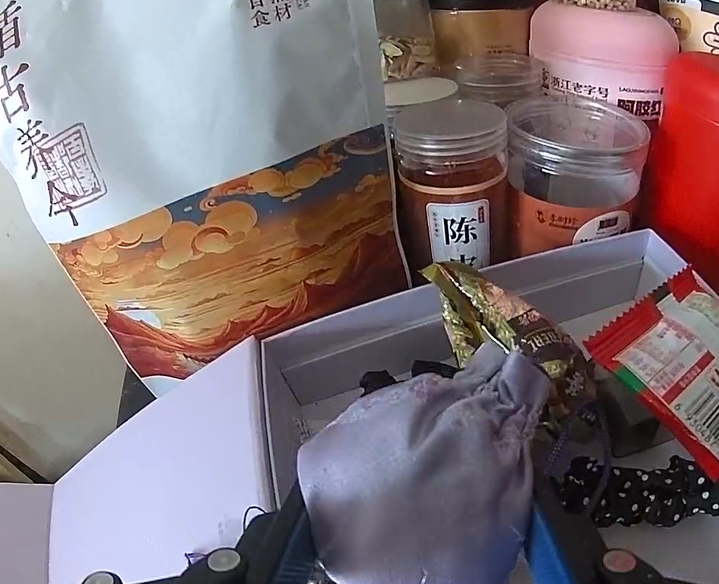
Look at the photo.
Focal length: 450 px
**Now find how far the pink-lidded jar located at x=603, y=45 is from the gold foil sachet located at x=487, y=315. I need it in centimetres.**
about 19.2 cm

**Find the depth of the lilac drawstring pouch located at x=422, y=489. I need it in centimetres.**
about 8.9 cm

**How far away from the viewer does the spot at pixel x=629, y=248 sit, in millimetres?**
about 219 mm

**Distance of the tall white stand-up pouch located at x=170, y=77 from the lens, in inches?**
about 5.8 in

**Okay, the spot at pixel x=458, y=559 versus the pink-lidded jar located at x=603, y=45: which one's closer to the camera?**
the spot at pixel x=458, y=559

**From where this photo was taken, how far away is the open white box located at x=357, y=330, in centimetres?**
about 22.0 cm

